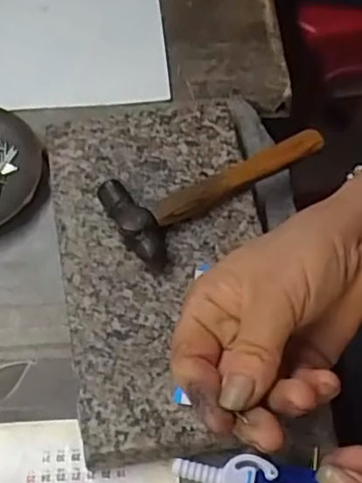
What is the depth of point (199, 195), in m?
0.378
